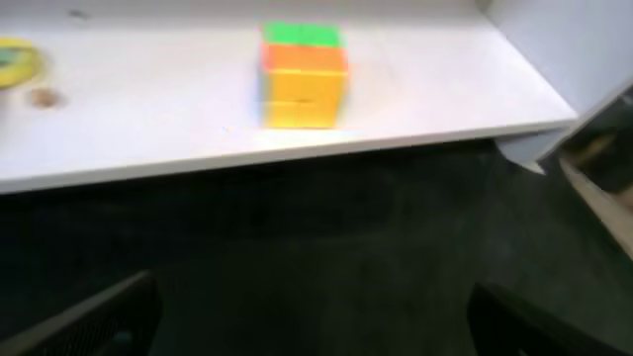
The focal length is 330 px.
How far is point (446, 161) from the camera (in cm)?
35.9
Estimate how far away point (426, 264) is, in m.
0.288
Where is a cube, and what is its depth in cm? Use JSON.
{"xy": [304, 63], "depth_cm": 19.3}
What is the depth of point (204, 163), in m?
0.209
